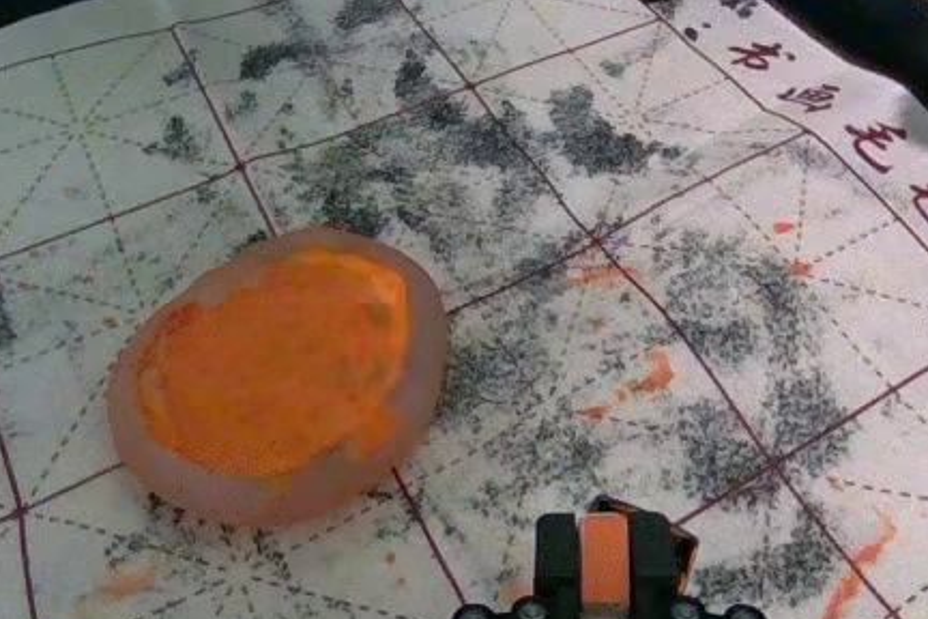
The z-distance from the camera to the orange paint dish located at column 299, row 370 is 247 mm.
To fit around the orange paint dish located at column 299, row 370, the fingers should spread 100 mm.
